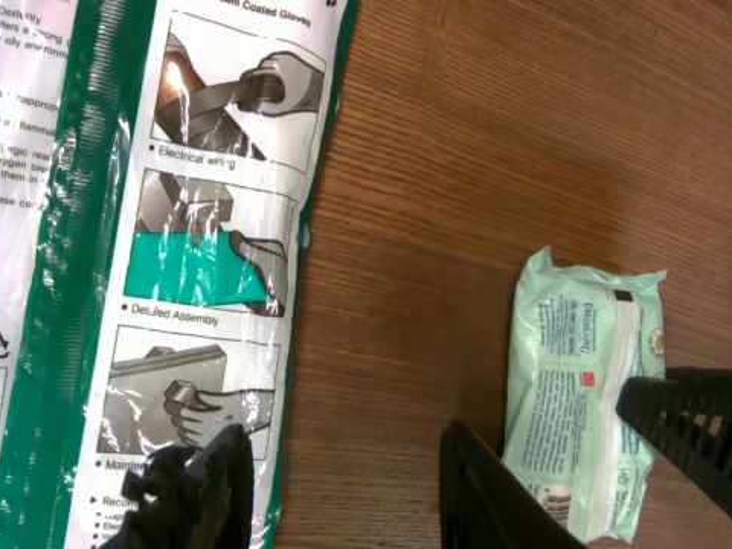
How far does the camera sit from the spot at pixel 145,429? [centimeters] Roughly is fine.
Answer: approximately 15 cm
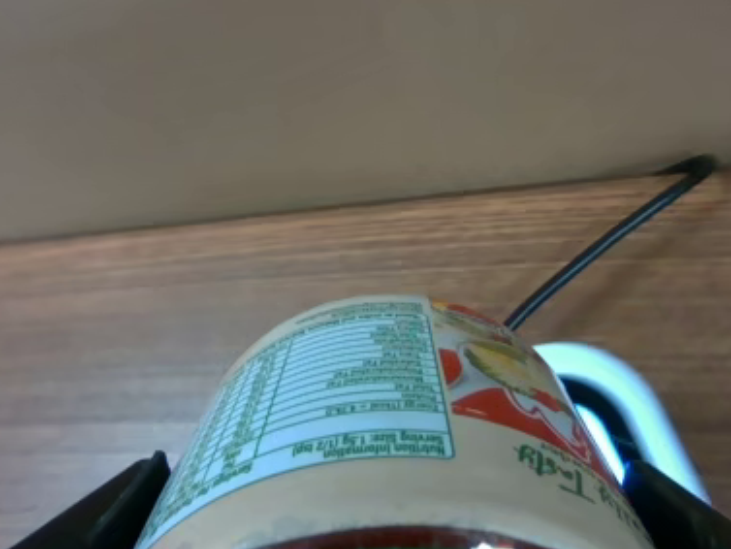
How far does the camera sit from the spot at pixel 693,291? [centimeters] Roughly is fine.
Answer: approximately 23 cm
